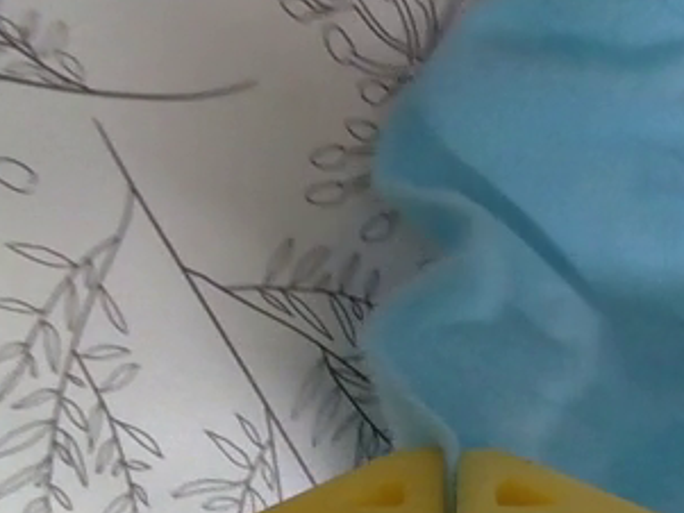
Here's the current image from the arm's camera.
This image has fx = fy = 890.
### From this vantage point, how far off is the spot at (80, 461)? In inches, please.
5.4

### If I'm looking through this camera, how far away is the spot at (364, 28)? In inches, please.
4.9

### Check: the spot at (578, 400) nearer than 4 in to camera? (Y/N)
N

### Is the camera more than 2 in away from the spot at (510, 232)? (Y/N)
Y

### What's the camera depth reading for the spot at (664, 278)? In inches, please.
5.5

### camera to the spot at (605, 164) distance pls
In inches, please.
5.3

